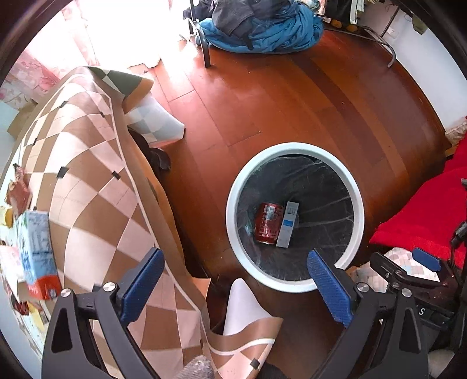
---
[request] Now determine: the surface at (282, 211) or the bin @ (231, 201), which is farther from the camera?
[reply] surface at (282, 211)
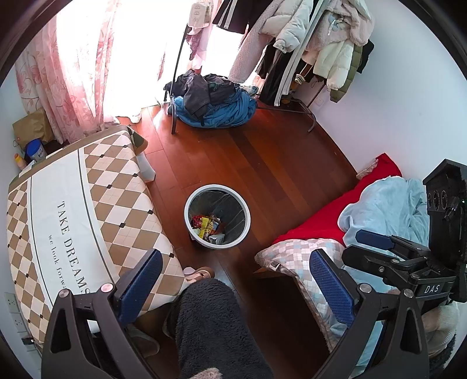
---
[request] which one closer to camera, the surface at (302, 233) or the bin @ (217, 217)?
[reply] surface at (302, 233)
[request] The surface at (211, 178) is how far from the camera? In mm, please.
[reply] 1016
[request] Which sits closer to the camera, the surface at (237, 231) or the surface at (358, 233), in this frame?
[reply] surface at (358, 233)
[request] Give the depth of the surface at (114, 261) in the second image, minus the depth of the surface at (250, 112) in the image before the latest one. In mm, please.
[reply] -262
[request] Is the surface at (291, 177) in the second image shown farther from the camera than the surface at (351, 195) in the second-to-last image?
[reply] Yes
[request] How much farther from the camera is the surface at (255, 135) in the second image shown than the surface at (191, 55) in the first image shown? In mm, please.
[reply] 658
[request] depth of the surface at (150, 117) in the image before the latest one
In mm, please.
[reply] 411
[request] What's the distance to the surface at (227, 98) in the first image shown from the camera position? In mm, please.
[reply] 595
